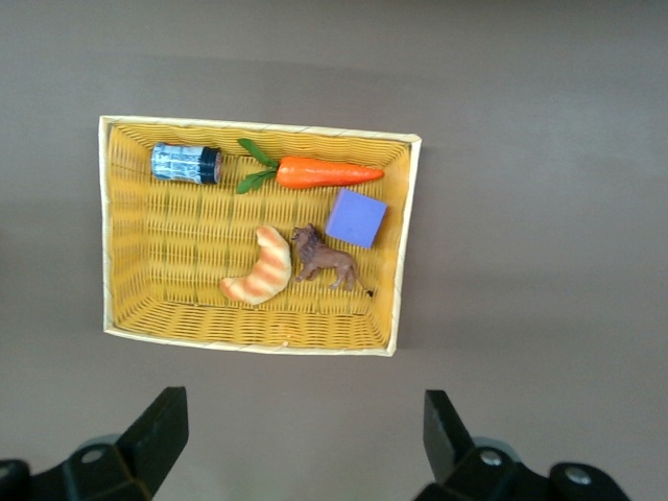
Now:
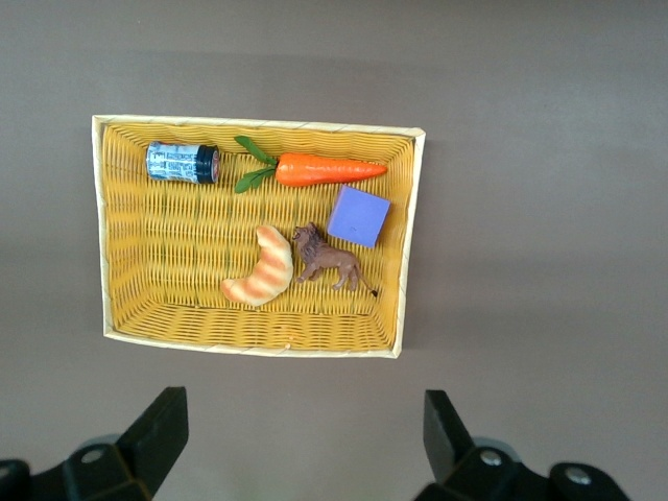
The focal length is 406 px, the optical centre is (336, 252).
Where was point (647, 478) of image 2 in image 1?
[631, 477]
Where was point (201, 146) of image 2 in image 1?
[205, 148]
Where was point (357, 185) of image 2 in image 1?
[355, 188]
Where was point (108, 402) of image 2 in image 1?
[105, 399]
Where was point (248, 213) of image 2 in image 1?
[249, 213]
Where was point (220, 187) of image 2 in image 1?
[222, 188]
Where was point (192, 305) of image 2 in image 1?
[191, 303]
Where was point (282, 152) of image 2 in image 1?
[283, 155]
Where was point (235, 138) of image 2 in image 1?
[238, 140]
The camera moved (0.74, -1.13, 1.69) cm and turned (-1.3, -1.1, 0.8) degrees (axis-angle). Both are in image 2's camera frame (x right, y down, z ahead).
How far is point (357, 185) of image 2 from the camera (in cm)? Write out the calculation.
Match in image 1: (355, 188)
Lens distortion: small
Without the rotation = (355, 188) rotated by (1.3, 1.1, -0.8) degrees = (362, 178)
Disparity in y = 178 - 185 = -7 px, too small to triangulate
Depth: about 54.2 cm
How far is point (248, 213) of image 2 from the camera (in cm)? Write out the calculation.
Match in image 1: (249, 213)
Lens distortion: small
Without the rotation = (249, 213) rotated by (1.3, 1.1, -0.8) degrees = (256, 205)
Disparity in x = 256 - 248 = 8 px, too small to triangulate
Depth: about 55.0 cm
